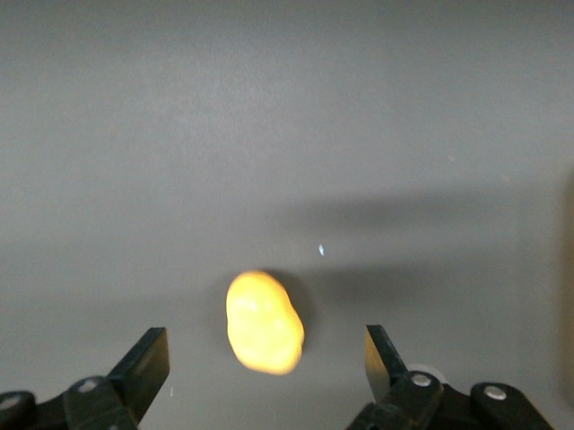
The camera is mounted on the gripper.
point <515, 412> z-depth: 89 mm
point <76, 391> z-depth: 103 mm
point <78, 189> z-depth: 325 mm
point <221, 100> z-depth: 305 mm
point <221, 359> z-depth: 356 mm
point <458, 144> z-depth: 305 mm
